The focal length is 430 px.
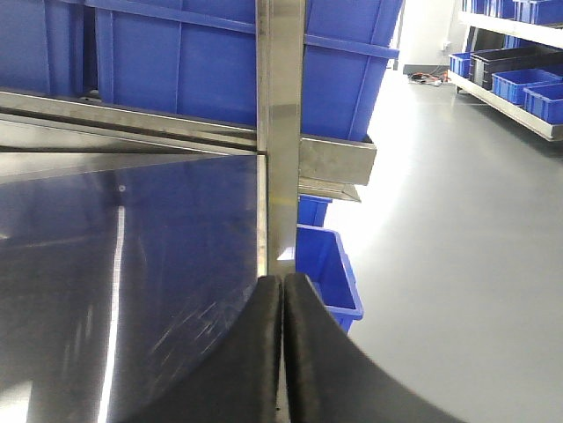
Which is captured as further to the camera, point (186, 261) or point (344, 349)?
point (186, 261)

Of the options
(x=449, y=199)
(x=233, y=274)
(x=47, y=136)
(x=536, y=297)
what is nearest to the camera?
(x=233, y=274)

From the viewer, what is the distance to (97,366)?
0.29m

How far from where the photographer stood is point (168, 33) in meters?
0.67

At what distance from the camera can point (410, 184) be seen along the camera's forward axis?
2.46m

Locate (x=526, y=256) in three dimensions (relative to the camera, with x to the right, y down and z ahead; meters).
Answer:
(1.010, 0.247, 1.818)

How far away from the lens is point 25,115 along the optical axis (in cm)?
66.9

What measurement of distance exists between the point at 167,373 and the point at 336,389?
0.25m

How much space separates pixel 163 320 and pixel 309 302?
10.28 inches

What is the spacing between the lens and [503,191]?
239.0 cm

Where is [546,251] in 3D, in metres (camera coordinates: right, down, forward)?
(1.116, 0.230, 1.856)

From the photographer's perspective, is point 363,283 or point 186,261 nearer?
point 186,261

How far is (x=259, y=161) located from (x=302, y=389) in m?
0.57

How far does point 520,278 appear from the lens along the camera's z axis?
1685mm

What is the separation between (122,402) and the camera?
266 millimetres

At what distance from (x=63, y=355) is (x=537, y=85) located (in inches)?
136.92

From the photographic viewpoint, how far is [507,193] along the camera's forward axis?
7.767 feet

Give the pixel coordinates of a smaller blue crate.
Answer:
(331, 263)
